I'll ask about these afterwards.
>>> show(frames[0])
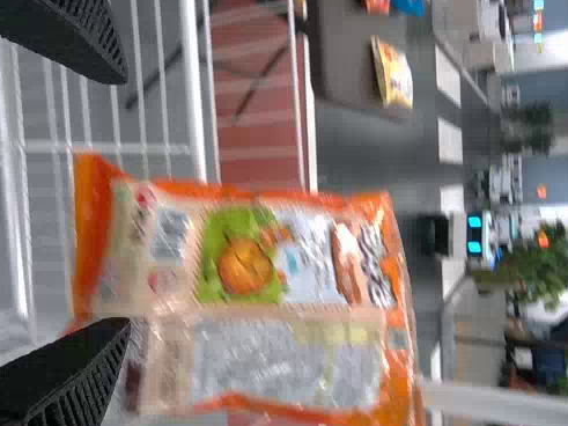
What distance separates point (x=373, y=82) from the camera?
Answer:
1.29 m.
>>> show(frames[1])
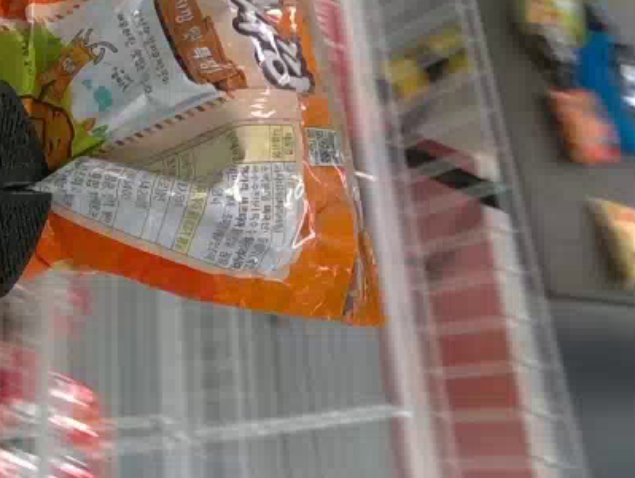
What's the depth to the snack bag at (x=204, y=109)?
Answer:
0.18 m.
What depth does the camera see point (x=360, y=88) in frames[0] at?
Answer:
1.21 m.
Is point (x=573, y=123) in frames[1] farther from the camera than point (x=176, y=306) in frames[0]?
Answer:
Yes.
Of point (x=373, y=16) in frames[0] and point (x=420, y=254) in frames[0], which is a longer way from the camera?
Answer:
Point (x=420, y=254) in frames[0].
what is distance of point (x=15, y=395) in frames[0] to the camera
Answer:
0.11 m.
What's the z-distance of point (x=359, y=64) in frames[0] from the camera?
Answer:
1.20 m.
